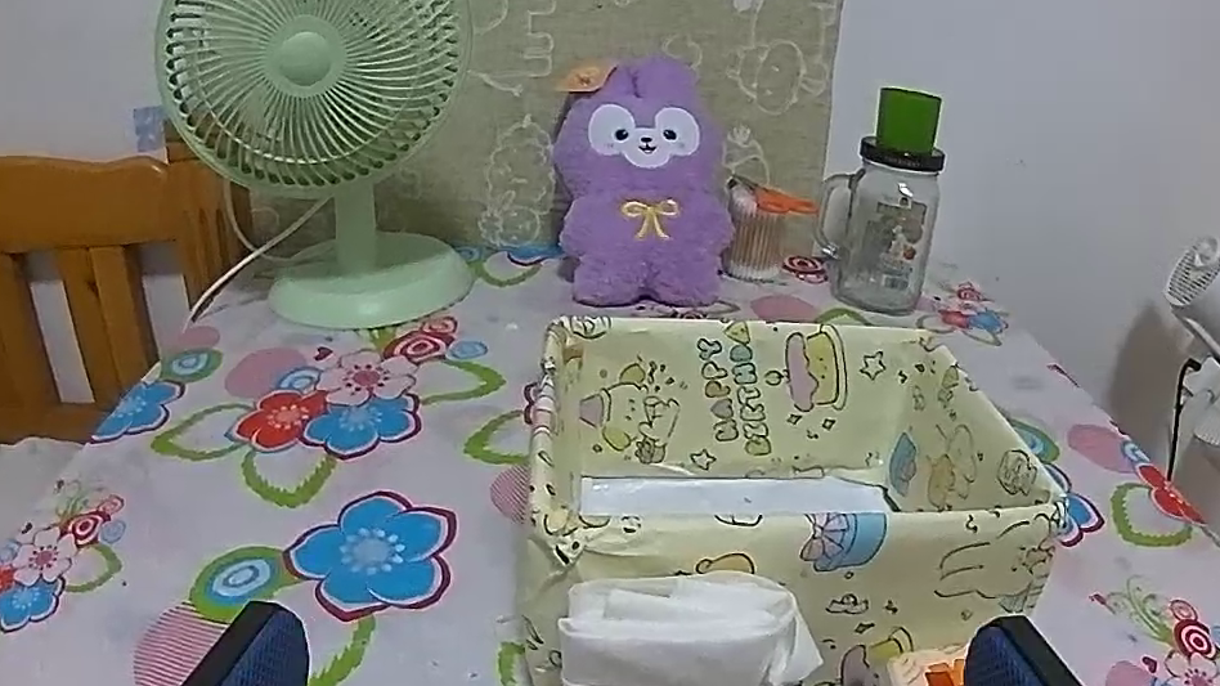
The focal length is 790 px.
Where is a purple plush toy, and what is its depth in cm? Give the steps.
Pixel: (641, 148)
Opposite edges: (569, 190), (722, 176)
Size in pixels = sqrt((722 - 569)**2 + (190 - 176)**2) = 154 px
Actual size ~ 12.5 cm
Depth = focal length * actual size / size in pixels = 790 * 12.5 / 154 = 64.1 cm
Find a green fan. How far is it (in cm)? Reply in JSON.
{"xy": [313, 27], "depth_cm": 42.5}
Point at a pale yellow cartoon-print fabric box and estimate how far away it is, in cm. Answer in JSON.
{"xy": [635, 398], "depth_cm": 38.5}
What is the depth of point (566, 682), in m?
0.24
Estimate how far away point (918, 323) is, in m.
0.64
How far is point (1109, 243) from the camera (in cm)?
78.9
